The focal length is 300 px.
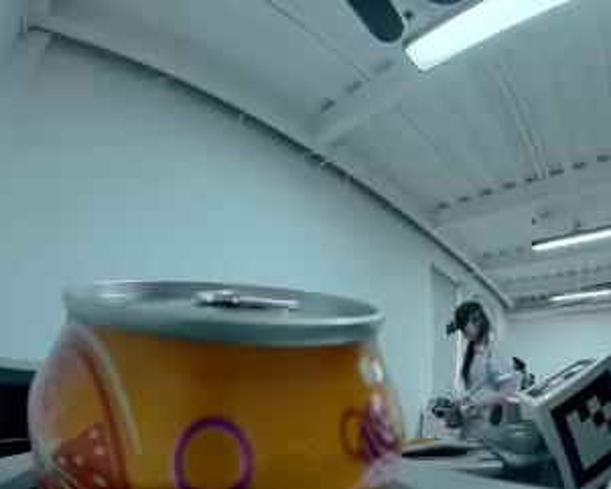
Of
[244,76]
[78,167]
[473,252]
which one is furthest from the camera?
[473,252]

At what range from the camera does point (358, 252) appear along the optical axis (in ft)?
8.48

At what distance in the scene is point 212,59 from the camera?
5.729ft

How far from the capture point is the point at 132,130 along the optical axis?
146.7 centimetres

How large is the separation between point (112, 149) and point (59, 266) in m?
0.69

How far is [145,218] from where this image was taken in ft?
4.60

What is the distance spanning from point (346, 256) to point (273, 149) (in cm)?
96.7

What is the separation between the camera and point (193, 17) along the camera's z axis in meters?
1.48

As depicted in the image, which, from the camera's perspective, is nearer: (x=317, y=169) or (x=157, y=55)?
(x=157, y=55)

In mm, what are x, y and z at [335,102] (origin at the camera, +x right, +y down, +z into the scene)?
(245, -983, 2177)

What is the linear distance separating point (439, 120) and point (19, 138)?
2.66m

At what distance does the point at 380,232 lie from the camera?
2908 mm

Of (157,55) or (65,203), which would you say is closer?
(65,203)

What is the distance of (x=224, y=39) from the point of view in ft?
5.40

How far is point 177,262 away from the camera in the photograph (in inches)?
57.99

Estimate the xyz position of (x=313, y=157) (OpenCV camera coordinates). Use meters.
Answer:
(0.078, -0.680, 2.479)

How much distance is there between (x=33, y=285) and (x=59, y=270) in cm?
13.5

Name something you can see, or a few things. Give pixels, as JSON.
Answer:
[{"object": "can", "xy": [212, 465]}]
